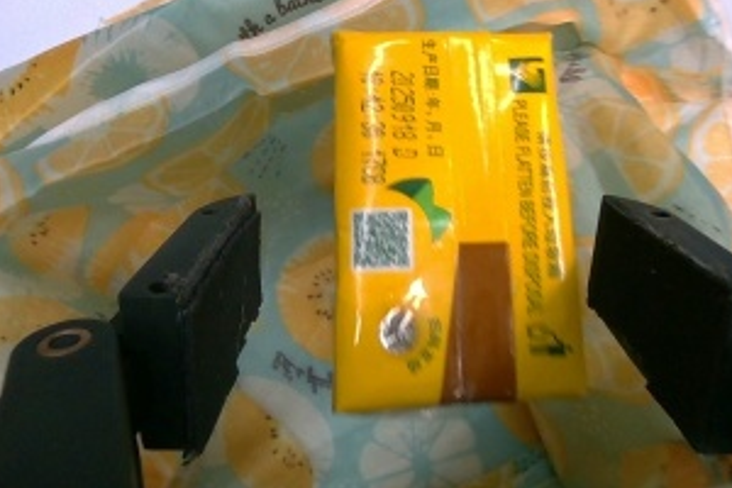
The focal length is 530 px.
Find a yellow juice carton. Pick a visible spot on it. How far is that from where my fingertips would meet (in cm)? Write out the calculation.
Where the fingertips would meet: at (425, 232), depth ≈ 11.4 cm
Yellow juice carton: at (457, 333), depth ≈ 8.2 cm
Forward = object depth - fingertip depth = 8.2 - 11.4 = -3.2 cm
Right of the fingertips ≈ 0.2 cm
Down from the fingertips ≈ 1.4 cm
Distance = √(forward² + right² + down²) = √((-3.2)² + 0.2² + 1.4²) = 3.5 cm
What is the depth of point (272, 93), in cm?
12.9
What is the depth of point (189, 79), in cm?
13.4
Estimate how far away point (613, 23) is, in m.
0.168
